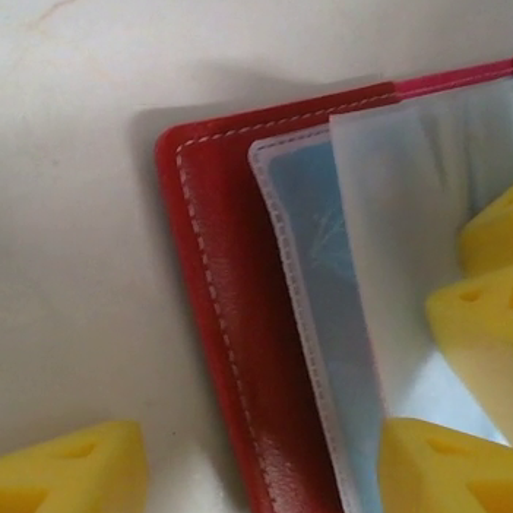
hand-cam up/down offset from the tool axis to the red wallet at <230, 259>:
Up by 2.3 cm.
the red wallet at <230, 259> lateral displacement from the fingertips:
Left by 0.6 cm.
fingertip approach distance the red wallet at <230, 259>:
2.1 cm.
